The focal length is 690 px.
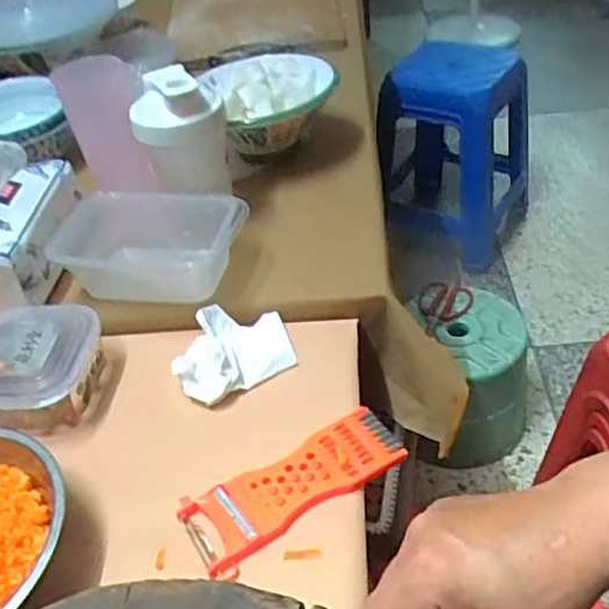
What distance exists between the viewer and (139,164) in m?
0.733

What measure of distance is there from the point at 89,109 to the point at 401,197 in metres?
1.408

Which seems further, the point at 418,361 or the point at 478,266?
the point at 478,266

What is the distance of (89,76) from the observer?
0.687 metres

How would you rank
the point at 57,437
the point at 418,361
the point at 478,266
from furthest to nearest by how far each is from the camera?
the point at 478,266, the point at 418,361, the point at 57,437

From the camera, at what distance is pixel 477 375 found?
1.241m

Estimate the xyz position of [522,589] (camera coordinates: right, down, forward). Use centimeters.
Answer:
(9.1, 11.9, 28.3)

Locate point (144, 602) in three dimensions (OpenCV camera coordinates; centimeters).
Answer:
(-9.8, 18.2, 41.8)

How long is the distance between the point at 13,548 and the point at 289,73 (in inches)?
22.60

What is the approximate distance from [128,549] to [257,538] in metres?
0.093

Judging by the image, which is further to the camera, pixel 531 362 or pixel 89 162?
pixel 531 362

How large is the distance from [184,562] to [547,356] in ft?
4.242

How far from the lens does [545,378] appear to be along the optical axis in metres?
1.529

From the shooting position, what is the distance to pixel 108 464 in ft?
1.792

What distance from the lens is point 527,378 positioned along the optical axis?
5.004 feet

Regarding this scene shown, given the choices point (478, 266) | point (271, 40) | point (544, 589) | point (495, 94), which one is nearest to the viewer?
point (544, 589)

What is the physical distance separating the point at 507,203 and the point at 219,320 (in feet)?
5.652

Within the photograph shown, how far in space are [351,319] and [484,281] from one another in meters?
1.255

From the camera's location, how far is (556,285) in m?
1.821

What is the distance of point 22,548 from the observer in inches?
18.13

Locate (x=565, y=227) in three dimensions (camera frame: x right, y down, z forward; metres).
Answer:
(0.774, -0.228, 2.023)

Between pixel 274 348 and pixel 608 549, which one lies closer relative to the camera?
pixel 608 549

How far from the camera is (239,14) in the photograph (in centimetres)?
111.7
